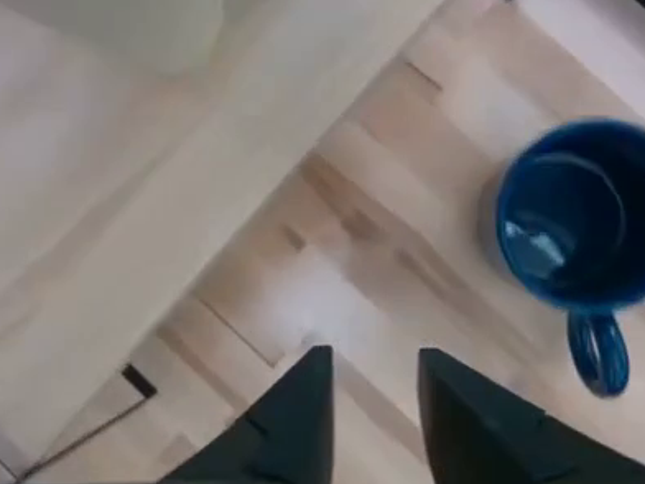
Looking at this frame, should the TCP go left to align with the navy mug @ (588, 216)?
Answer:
no
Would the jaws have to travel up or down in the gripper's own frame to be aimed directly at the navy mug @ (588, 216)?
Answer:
down
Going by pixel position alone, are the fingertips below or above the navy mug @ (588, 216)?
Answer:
below
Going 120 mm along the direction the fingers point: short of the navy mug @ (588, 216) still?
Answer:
yes
